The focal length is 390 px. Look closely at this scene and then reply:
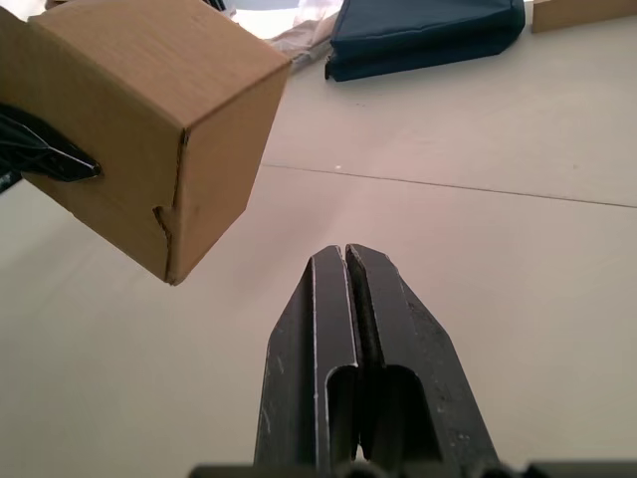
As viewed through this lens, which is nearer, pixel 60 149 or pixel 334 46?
pixel 60 149

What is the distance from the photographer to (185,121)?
0.121m

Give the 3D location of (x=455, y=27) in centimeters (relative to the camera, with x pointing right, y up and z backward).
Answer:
(15.0, 23.1, -42.6)

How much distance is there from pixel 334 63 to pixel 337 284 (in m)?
0.480

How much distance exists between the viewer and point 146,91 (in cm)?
12.3

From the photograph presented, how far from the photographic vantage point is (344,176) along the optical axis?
374 mm

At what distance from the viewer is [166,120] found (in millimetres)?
121

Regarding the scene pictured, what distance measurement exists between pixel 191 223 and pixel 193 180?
0.027m

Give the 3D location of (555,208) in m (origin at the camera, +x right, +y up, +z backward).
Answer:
(0.157, 0.019, -0.256)

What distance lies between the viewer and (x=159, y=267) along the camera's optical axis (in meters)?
0.183

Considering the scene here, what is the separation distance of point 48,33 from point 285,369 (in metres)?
0.135

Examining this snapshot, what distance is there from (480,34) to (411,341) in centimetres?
47.2

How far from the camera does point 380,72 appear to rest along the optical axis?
0.489 metres

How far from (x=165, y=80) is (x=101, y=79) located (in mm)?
20

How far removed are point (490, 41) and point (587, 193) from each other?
0.258 m

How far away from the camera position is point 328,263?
0.269 feet

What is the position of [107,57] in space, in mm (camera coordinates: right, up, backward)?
(-69, 59, -126)

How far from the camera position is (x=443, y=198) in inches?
12.05

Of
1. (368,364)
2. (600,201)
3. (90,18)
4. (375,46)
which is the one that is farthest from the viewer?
(375,46)

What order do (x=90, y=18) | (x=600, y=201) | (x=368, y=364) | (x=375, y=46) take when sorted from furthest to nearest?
(x=375, y=46)
(x=600, y=201)
(x=90, y=18)
(x=368, y=364)

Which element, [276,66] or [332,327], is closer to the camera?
[332,327]

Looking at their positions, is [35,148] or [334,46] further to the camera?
[334,46]

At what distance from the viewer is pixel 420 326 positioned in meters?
0.067
